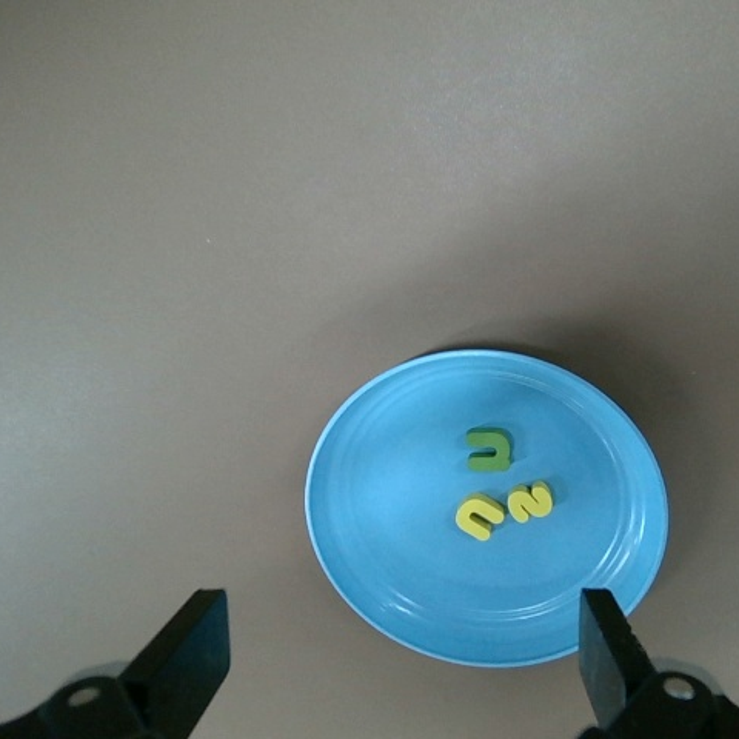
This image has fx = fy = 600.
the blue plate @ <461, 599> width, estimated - 19 cm.
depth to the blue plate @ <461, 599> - 36 cm.
